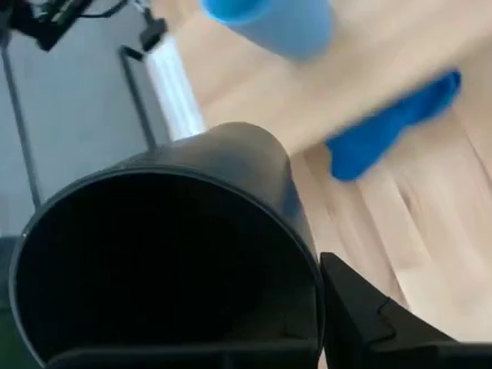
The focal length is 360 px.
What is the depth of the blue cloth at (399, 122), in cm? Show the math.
True size ≈ 17.0 cm
Endpoints: (331, 166), (460, 84)
Apparent size = √((460 - 331)² + (166 - 84)²) = 153 px
Depth = focal length · true size / apparent size = 360 · 17.0 / 153 = 40.0 cm
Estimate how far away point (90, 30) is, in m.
1.975
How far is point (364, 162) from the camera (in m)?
0.442
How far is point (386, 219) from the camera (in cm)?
43.8
